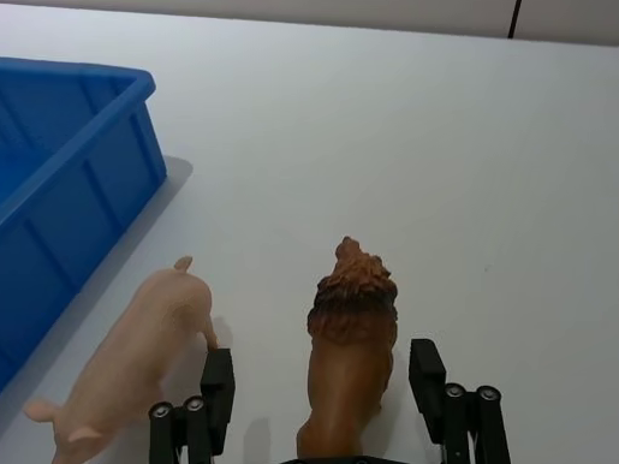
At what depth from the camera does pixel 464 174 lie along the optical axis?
311 millimetres

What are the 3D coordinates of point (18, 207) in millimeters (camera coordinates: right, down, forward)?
(-128, -11, 207)

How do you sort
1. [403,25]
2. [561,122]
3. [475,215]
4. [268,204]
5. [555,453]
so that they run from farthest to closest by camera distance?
[403,25] → [561,122] → [268,204] → [475,215] → [555,453]

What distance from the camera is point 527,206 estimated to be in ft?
0.940

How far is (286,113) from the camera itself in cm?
37.8

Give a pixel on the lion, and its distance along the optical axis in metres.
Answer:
[350, 322], 0.160 metres

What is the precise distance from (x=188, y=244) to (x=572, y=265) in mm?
217

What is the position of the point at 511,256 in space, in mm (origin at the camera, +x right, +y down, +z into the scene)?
(112, 14, 261)

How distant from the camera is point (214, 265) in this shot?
272mm

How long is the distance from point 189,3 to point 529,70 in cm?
36.1

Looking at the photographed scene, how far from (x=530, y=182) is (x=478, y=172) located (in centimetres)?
3.2

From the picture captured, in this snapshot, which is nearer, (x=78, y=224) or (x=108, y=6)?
(x=78, y=224)

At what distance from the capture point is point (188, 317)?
196 mm

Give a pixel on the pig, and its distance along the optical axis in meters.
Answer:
[136,366], 0.177 meters

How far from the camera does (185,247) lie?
0.284 m

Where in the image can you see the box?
(70, 177)

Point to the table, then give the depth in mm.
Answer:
[527, 154], 318 mm

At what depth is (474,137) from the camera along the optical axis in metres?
0.337

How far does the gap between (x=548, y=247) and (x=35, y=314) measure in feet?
0.895

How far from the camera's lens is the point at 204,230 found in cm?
29.3

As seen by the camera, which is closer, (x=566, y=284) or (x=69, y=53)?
(x=566, y=284)
